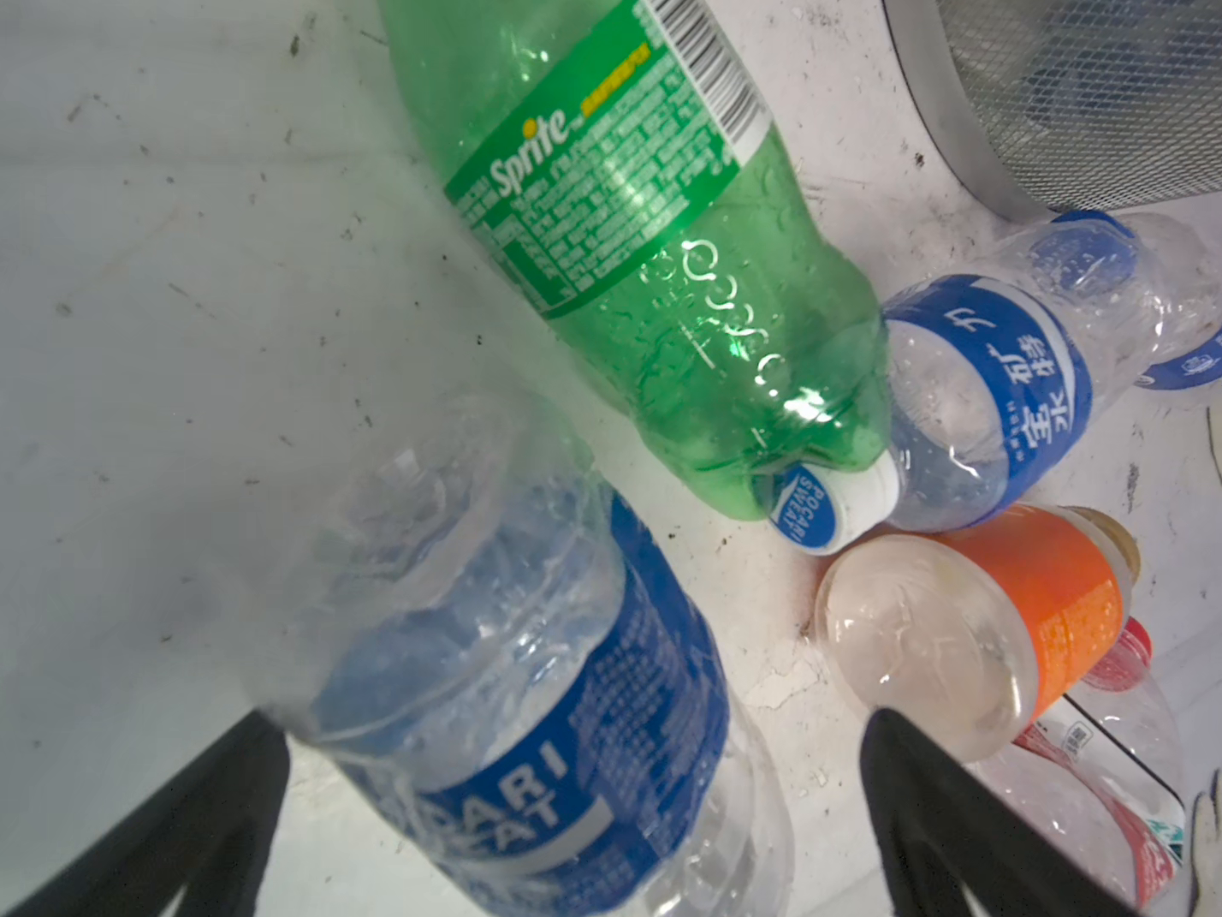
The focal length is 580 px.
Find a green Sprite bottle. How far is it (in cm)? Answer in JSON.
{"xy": [591, 121], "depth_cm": 9.1}
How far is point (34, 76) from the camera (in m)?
0.10
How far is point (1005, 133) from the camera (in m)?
0.21
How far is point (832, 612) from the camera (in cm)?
18.8
